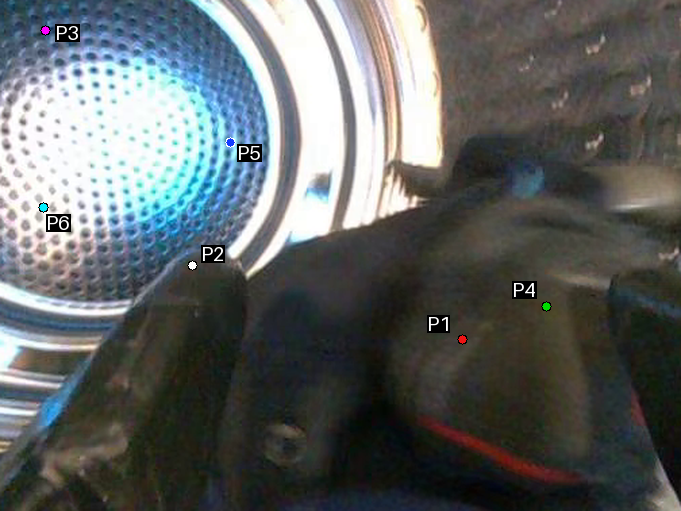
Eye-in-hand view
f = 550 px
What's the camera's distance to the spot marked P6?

The depth is 0.494m.

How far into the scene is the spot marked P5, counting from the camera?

The camera is 0.539m from the spot marked P5.

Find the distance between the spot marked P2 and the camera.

I'd estimate 0.085m.

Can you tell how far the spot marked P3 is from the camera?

It's about 0.472m away.

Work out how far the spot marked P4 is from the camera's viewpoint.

Estimated at 0.102m.

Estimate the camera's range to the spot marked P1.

That's 0.106m.

